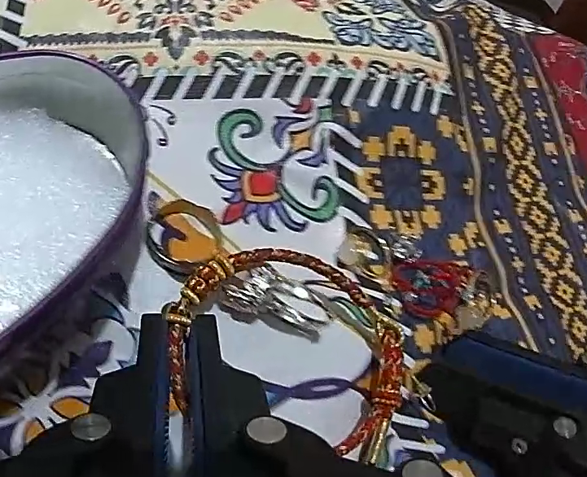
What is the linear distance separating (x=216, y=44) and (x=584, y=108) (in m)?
0.217

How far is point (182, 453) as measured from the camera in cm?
10.2

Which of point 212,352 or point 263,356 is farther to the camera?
point 263,356

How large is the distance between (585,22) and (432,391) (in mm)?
2174

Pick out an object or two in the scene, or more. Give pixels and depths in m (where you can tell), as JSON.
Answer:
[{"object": "braided red-and-gold bracelet", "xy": [385, 342]}, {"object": "patchwork bedspread", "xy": [507, 137], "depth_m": 0.213}]

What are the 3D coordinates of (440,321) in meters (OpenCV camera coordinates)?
(0.049, 0.027, 0.158)

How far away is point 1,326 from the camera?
8.2 cm

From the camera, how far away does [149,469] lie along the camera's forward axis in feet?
0.240

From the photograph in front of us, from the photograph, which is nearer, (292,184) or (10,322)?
(10,322)

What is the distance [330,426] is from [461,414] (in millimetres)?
37

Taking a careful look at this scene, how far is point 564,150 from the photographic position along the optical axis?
227 millimetres

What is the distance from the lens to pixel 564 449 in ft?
0.329

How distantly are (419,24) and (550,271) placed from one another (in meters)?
0.120

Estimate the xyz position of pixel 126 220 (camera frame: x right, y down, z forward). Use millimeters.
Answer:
(-35, -4, 101)

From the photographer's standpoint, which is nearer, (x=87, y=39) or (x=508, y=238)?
(x=87, y=39)

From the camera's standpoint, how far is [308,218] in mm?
161

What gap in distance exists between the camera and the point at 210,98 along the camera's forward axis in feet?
0.531

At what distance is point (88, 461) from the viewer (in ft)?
0.235
